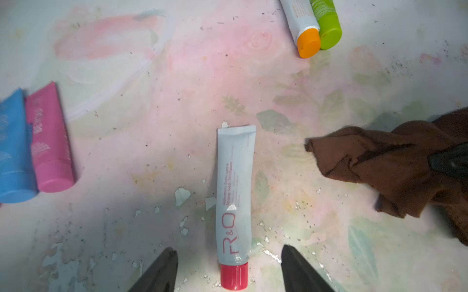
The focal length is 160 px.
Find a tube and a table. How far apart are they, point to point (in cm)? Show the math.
Tube: pixel (234, 182), depth: about 19.5 cm
Table: pixel (127, 141), depth: about 21.1 cm
Gap across the image: about 14.5 cm
Depth gap = 21.1 - 19.5 = 1.6 cm
Total distance = sqrt(gap across the image^2 + depth gap^2) = sqrt(14.5^2 + 1.6^2) = 14.6 cm
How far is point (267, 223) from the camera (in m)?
0.185
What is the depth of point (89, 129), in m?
0.215
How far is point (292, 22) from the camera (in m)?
0.231
